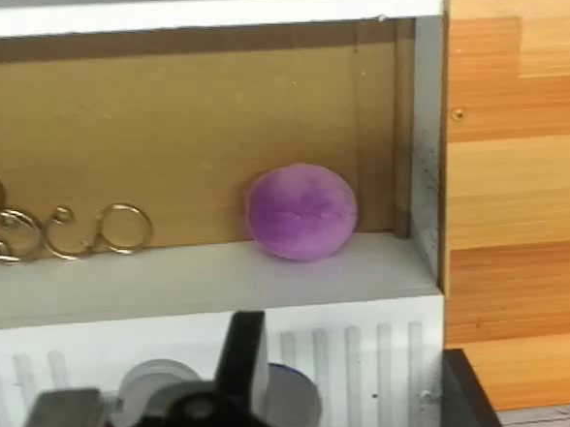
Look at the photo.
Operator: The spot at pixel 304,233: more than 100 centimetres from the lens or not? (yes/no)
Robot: No.
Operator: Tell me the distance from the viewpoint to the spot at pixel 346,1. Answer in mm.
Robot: 360 millimetres.
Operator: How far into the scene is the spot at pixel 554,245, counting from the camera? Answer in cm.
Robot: 38.6 centimetres.
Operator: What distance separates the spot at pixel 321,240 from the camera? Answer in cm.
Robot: 43.0 centimetres.
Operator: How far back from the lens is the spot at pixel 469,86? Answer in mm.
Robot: 356 millimetres.
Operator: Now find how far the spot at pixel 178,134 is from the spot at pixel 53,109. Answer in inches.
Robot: 3.0 inches.
